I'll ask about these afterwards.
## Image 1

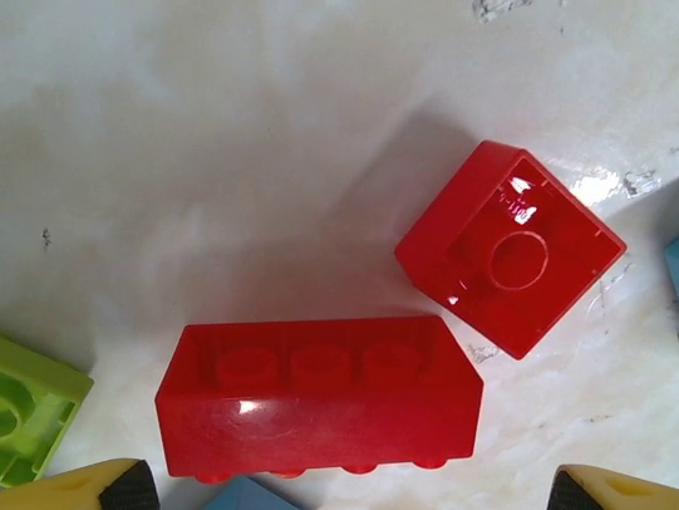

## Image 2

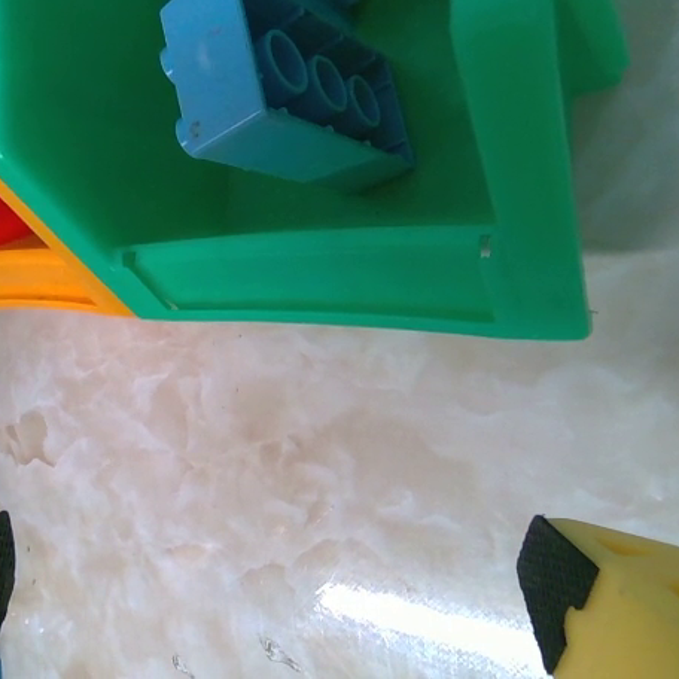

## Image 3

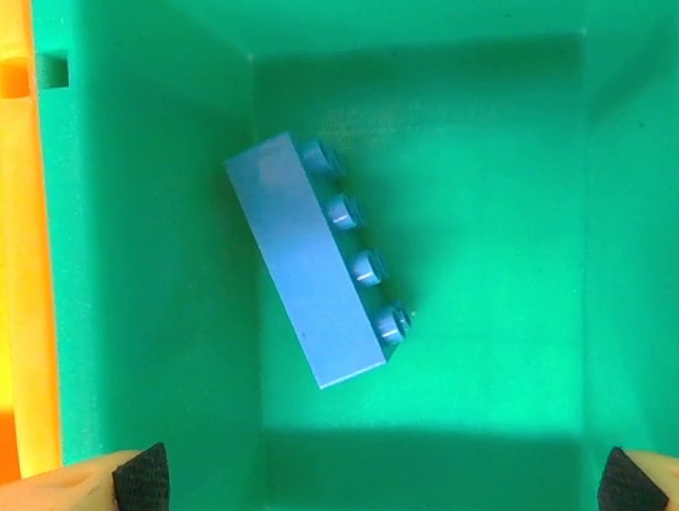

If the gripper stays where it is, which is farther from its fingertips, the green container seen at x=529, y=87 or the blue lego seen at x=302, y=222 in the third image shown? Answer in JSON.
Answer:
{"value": "green container"}
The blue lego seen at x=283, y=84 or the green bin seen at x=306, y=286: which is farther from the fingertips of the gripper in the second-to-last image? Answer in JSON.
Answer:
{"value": "blue lego"}
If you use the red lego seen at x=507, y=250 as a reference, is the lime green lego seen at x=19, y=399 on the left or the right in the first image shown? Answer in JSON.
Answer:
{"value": "left"}
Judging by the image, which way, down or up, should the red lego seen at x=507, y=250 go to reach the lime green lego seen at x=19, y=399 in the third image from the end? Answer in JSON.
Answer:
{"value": "down"}
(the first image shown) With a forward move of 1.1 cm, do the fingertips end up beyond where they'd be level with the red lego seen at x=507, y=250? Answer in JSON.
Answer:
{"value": false}
